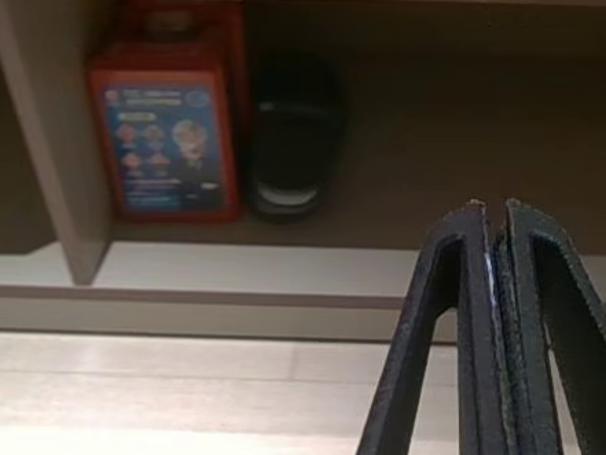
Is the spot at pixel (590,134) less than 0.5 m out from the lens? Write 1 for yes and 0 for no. 0
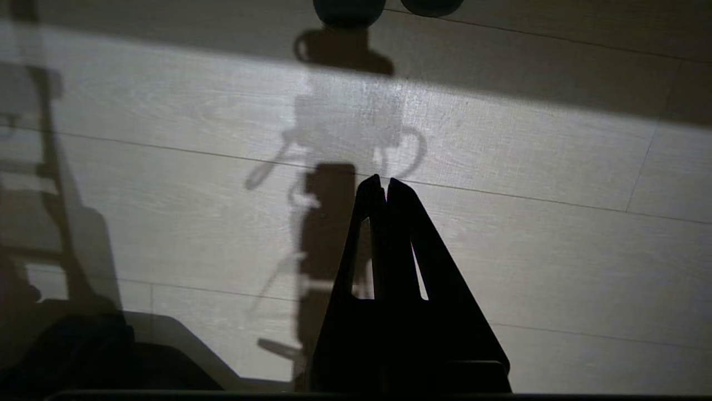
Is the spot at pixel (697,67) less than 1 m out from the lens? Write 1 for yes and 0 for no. 1
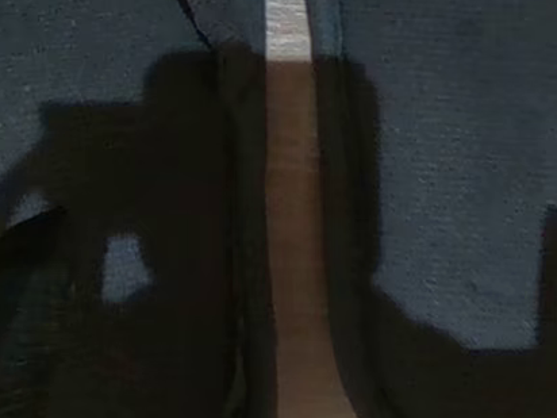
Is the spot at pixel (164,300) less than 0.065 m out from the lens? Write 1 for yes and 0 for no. 0
